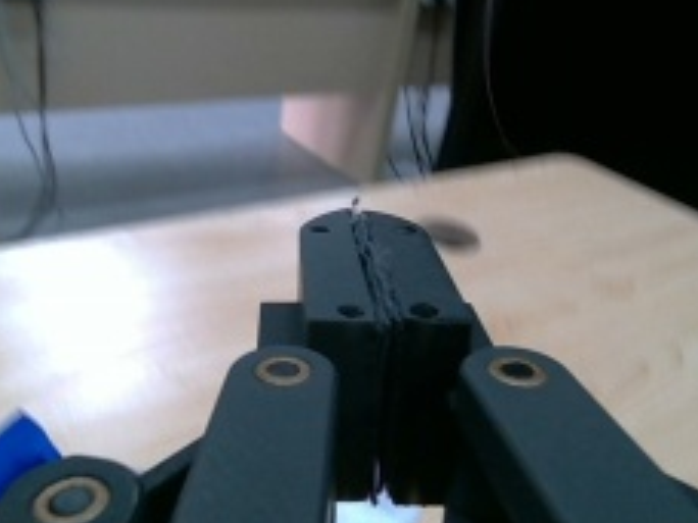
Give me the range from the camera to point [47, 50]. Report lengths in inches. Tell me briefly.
The estimated depth of point [47, 50] from the camera is 53.8 inches.
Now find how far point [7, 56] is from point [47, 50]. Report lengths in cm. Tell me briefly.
Point [47, 50] and point [7, 56] are 8.3 centimeters apart.
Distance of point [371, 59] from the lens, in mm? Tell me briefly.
The estimated depth of point [371, 59] from the camera is 1877 millimeters.
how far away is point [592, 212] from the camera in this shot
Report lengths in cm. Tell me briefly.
The estimated depth of point [592, 212] from the camera is 57.2 centimeters.
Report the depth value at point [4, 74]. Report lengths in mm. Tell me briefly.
In this image, the depth of point [4, 74] is roughly 1337 millimeters.
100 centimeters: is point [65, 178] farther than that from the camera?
Yes.
